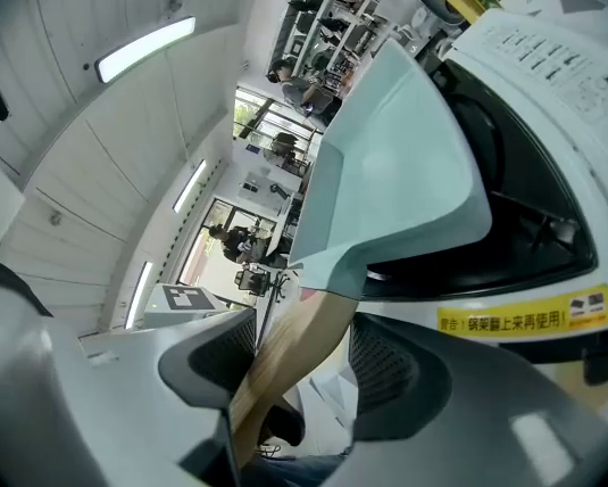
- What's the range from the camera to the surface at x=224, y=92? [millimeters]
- 2702 millimeters
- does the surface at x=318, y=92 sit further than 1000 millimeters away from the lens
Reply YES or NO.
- YES
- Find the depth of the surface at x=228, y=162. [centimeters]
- 460.6 centimeters
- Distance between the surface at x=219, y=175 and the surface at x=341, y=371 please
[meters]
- 5.384 meters
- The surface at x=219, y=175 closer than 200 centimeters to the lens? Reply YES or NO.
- NO
